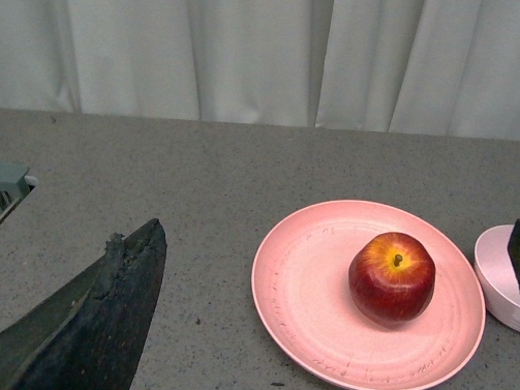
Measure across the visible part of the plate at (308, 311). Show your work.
Physical size ≈ 22.2 cm
Edge pixels: (262, 244), (475, 350)
Size in pixels = √((475 − 262)² + (350 − 244)²) = 238 px
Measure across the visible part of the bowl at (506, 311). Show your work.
Physical size ≈ 10.3 cm
Edge pixels: (490, 229), (507, 324)
Size in pixels = √((507 − 490)² + (324 − 229)²) = 97 px
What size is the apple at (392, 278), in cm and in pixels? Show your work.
Physical size ≈ 8.2 cm
Edge pixels: (361, 311), (424, 247)
Size in pixels = √((424 − 361)² + (311 − 247)²) = 90 px
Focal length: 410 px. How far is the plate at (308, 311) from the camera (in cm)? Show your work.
Depth = focal length × physical size ÷ size in pixels = 410 × 22.2 ÷ 238 = 38.2 cm
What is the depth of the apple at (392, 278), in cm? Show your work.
Depth = focal length × physical size ÷ size in pixels = 410 × 8.2 ÷ 90 = 37.4 cm
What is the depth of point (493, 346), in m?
0.387
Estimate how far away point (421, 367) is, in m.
0.358
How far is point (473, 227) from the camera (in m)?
0.526
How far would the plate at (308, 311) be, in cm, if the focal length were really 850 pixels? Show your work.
Depth = focal length × physical size ÷ size in pixels = 850 × 22.2 ÷ 238 = 79.3 cm
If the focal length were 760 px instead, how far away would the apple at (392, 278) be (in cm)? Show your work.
Depth = focal length × physical size ÷ size in pixels = 760 × 8.2 ÷ 90 = 69.2 cm
